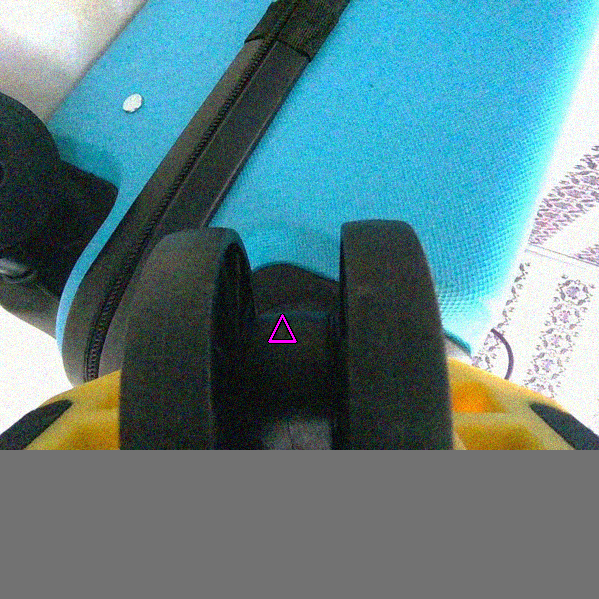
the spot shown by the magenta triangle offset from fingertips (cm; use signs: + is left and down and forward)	+0.3, -1.9, -0.9
